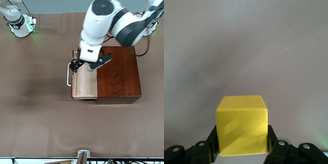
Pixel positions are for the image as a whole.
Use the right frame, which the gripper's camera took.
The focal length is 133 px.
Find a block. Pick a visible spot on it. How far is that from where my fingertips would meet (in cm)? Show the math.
Where the fingertips would meet: at (243, 130), depth ≈ 16.4 cm
Block: at (241, 124), depth ≈ 12.5 cm
Ahead = object depth - fingertip depth = 12.5 - 16.4 = -3.9 cm
Right of the fingertips ≈ 0.1 cm
Down from the fingertips ≈ -2.0 cm
Total distance = sqrt(ahead^2 + right^2 + down^2) = sqrt((-3.9)^2 + 0.1^2 + (-2.0)^2) = 4.4 cm
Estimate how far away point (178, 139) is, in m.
0.448
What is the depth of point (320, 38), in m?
0.369
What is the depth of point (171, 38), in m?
0.318
